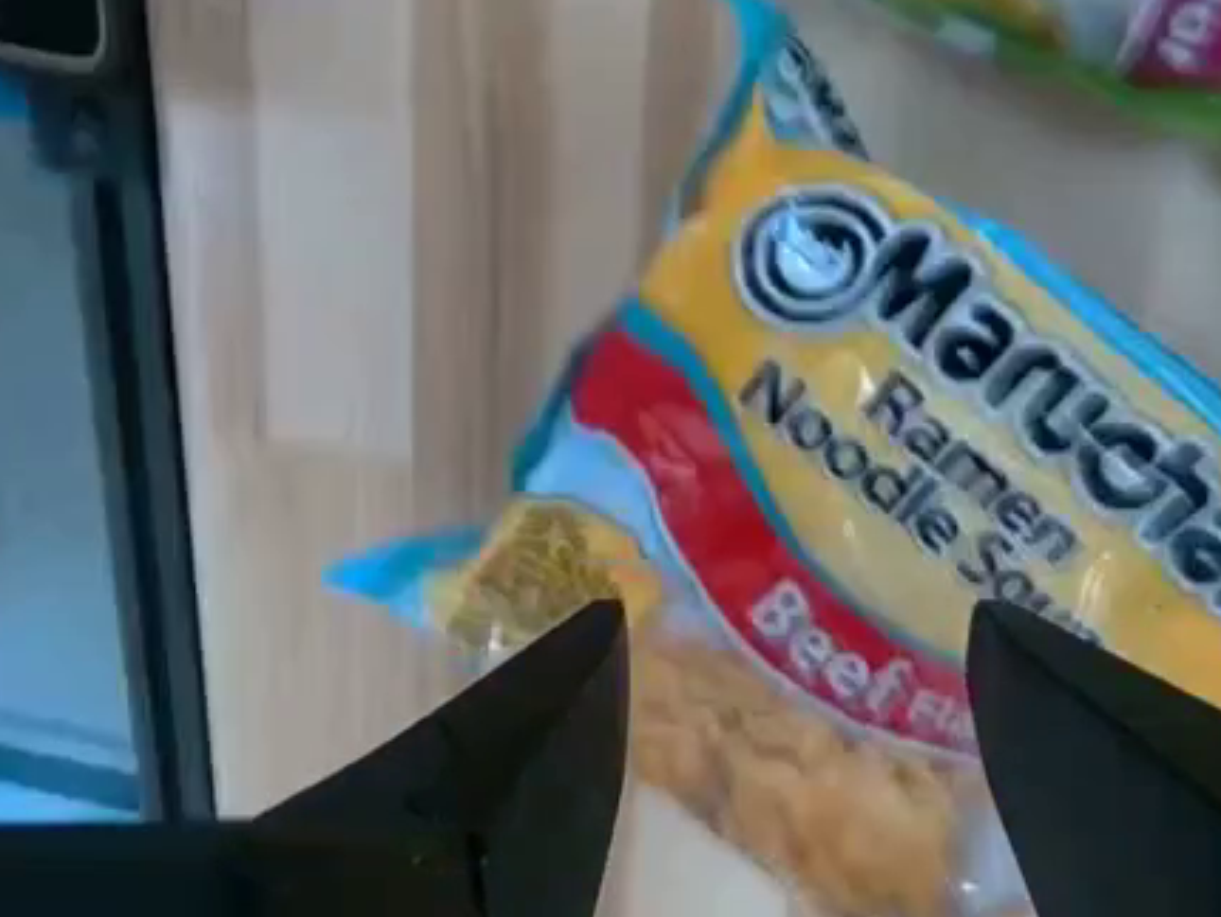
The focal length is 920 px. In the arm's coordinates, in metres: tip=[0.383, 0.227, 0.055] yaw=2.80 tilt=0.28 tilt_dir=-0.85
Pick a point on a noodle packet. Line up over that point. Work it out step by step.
Noodle packet: at (867, 435)
Going straight down, the gripper lands at: (833, 593)
Error right in the image: about 0.003 m
Error up in the image: about 0.021 m
Image right, in the arm's axes = (cos(yaw), sin(yaw)) = (cos(2.80), sin(2.80)) = (-0.942, 0.335)
Image up, in the arm's axes = (-sin(yaw), cos(yaw)) = (-0.335, -0.942)
Move = error right * image right + error up * image up = 0.003 * (-0.942, 0.335) + 0.021 * (-0.335, -0.942) = (-0.010, -0.019) m
Target = tip + move = (0.383, 0.227) + (-0.010, -0.019) = (0.373, 0.208) m
Length of the move = sqrt((-0.010)^2 + (-0.019)^2) = 0.021 m
Lined up before the move (within 0.02 m)? 0.021 >= 0.02, so no
